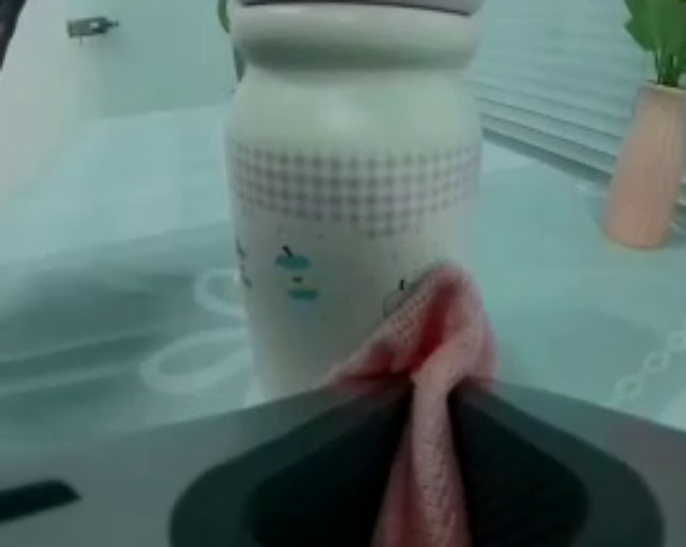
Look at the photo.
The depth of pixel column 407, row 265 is 10 cm.
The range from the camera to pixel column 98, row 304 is 23 cm.
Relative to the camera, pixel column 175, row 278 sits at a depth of 25 cm.
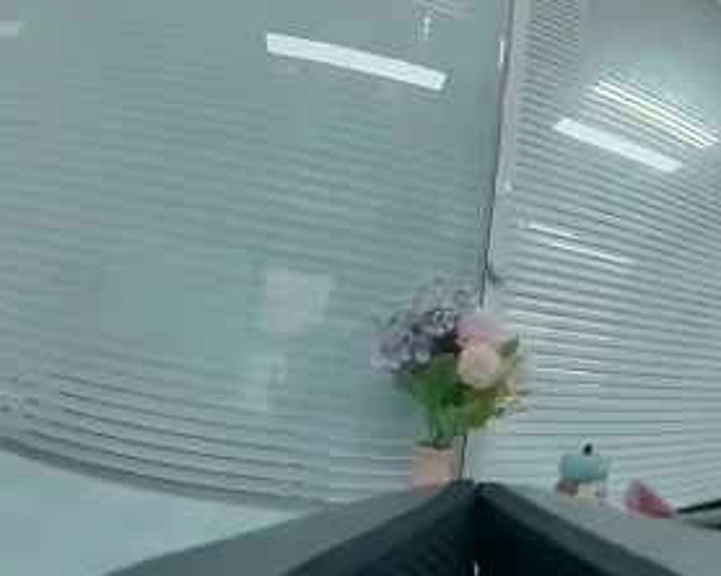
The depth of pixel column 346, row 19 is 61 cm.
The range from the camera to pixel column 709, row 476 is 57 cm.
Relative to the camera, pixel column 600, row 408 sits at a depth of 57 cm.
